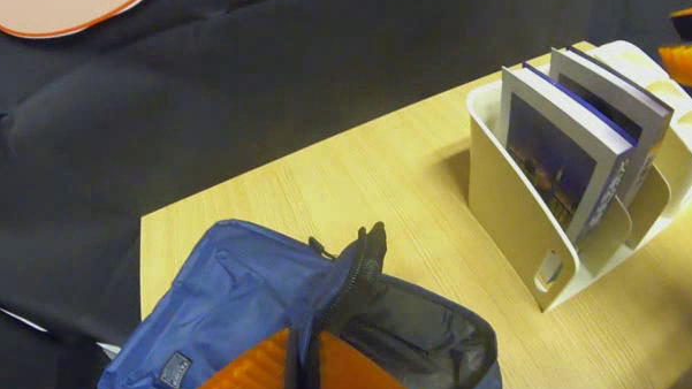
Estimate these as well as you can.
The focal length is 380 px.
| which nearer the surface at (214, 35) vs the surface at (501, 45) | the surface at (214, 35) |
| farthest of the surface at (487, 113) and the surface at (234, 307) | the surface at (487, 113) |
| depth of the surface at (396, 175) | 565 mm |
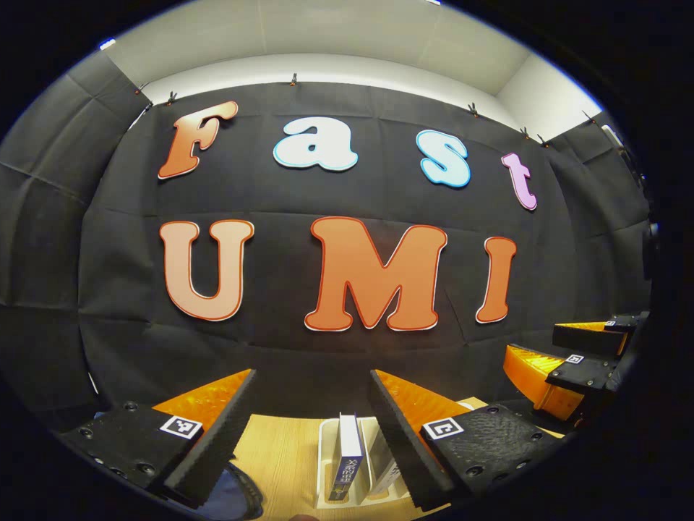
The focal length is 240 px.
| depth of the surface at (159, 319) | 500 mm |
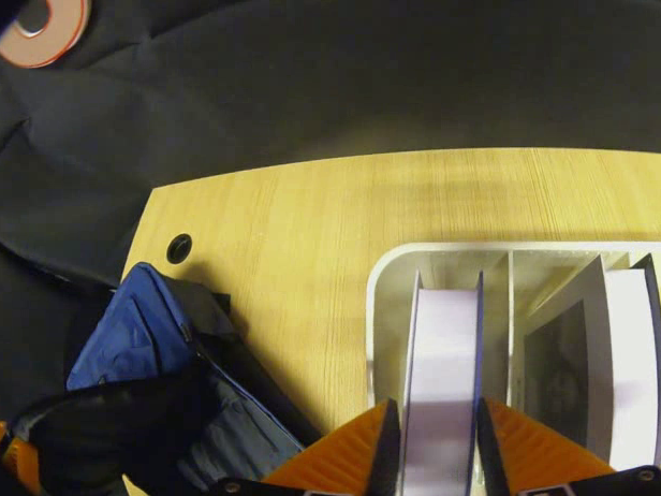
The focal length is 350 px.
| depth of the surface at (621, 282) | 113 mm |
